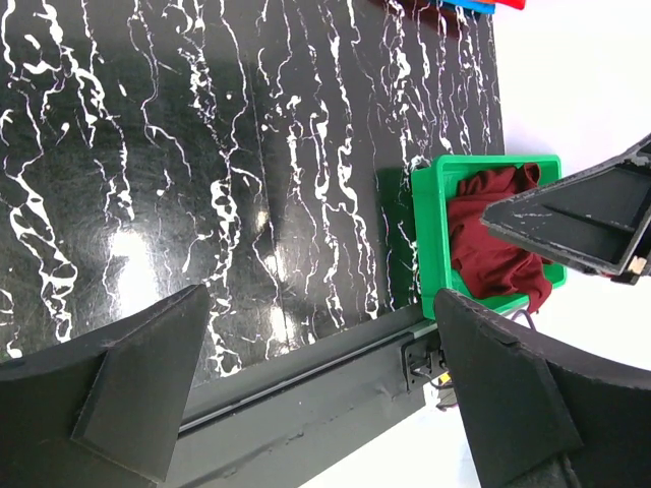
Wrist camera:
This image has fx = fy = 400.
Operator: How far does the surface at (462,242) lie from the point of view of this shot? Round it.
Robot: The camera is 59 centimeters from the surface at (462,242).
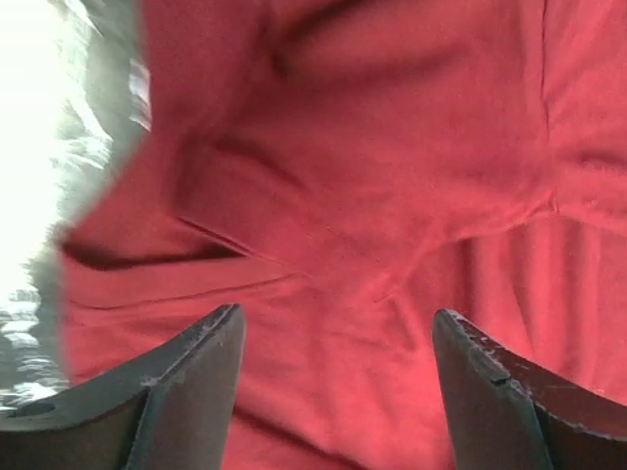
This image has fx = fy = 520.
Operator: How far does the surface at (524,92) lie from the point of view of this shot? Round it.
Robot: The camera is 21 centimeters from the surface at (524,92).
